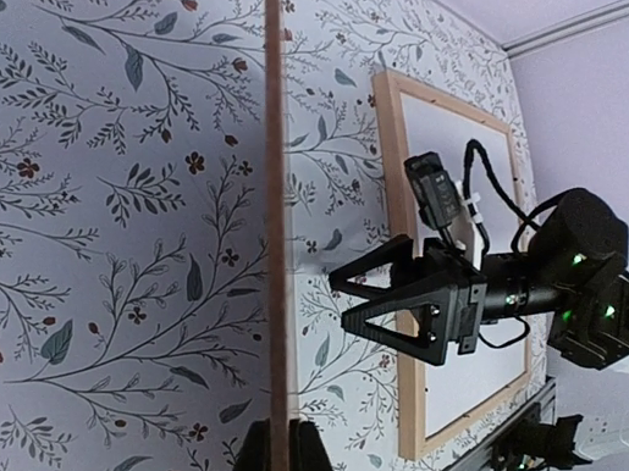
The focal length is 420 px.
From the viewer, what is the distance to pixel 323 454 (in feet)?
0.252

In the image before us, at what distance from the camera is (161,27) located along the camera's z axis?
0.979ft

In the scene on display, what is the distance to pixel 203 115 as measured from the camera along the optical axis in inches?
12.50

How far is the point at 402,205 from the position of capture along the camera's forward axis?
1.434 feet

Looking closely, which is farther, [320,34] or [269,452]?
[320,34]

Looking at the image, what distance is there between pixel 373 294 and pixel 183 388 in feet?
0.574

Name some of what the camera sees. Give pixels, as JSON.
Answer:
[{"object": "plain brown backing board", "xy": [275, 184]}]

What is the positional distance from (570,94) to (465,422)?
684 mm

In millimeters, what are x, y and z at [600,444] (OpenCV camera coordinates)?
(421, 302, 458)

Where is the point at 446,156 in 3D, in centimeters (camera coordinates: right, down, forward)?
(17.1, -10.0, 51.3)

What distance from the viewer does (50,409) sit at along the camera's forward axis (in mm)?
220

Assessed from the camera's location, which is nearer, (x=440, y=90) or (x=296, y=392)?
(x=296, y=392)

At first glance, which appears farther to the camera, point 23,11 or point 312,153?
point 312,153

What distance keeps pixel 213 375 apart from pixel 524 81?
2.879 feet

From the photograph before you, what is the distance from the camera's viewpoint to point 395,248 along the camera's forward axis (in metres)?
0.352

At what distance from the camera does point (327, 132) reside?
0.404 m

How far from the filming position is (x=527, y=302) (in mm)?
311

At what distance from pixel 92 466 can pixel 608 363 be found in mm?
418
